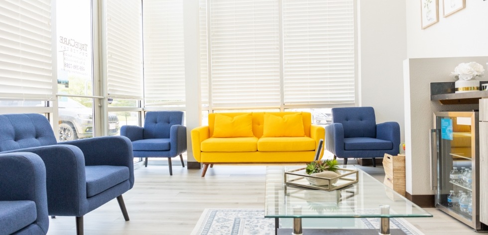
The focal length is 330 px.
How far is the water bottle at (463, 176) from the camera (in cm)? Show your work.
Edges: (465, 167), (462, 184)
Real size ≈ 13.4 cm
Size in pixels = √((465 − 462)² + (184 − 167)²) = 17 px
Depth = focal length × real size / size in pixels = 330 × 13.4 / 17 = 260.1 cm
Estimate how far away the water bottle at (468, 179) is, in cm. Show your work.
Edges: (468, 169), (469, 188)
Real size ≈ 14.5 cm
Size in pixels = √((469 − 468)² + (188 − 169)²) = 19 px
Depth = focal length × real size / size in pixels = 330 × 14.5 / 19 = 251.8 cm
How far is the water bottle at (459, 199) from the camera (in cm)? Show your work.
Edges: (460, 190), (456, 206)
Real size ≈ 13.1 cm
Size in pixels = √((460 − 456)² + (206 − 190)²) = 16 px
Depth = focal length × real size / size in pixels = 330 × 13.1 / 16 = 270.2 cm
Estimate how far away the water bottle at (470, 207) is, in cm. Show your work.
Edges: (470, 198), (470, 215)
Real size ≈ 12.3 cm
Size in pixels = 215 − 198 = 17 px
Depth = focal length × real size / size in pixels = 330 × 12.3 / 17 = 238.8 cm
